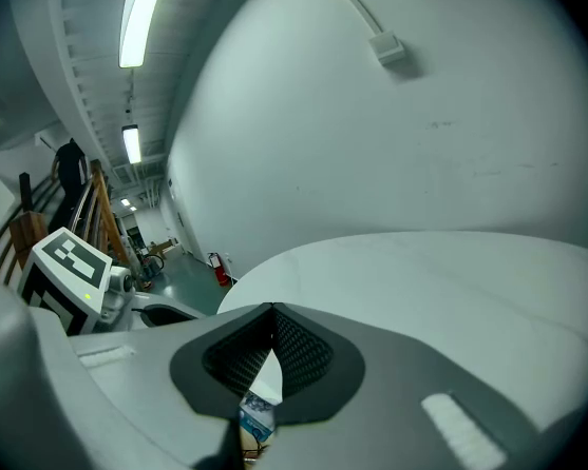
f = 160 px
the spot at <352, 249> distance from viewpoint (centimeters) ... 49.1
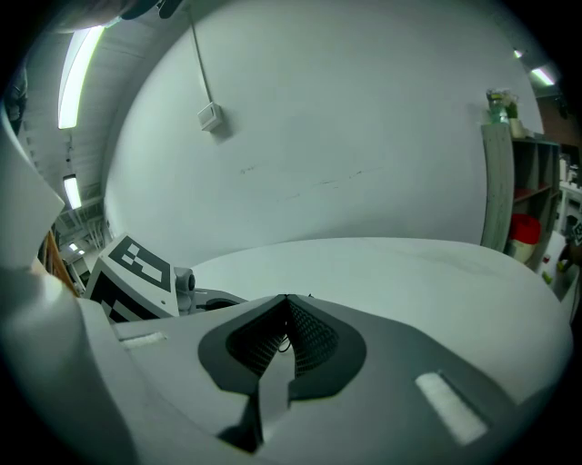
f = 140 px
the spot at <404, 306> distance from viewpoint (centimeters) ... 15.5
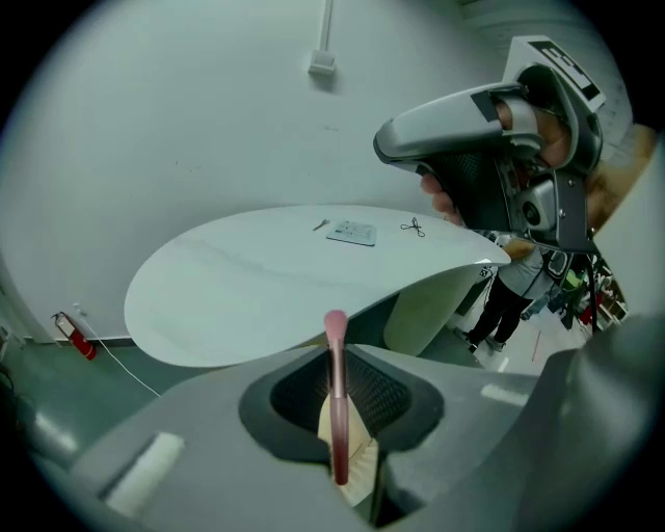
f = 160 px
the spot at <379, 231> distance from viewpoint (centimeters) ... 42.9
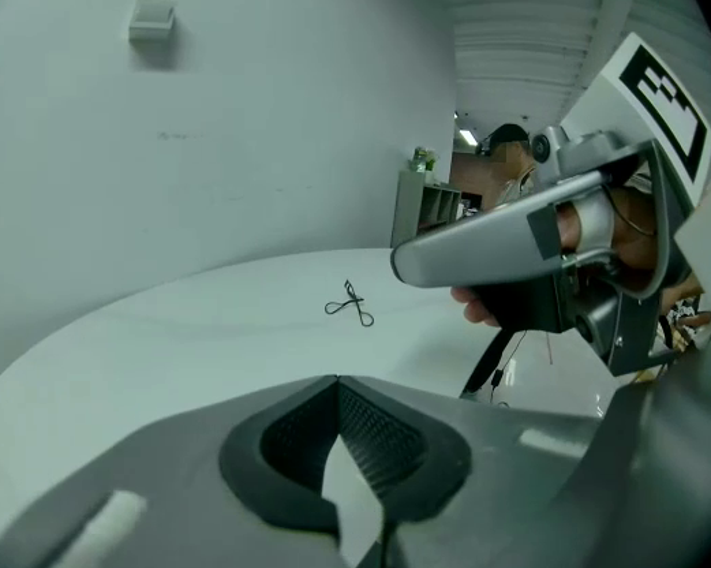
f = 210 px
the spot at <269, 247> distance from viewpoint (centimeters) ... 54.3
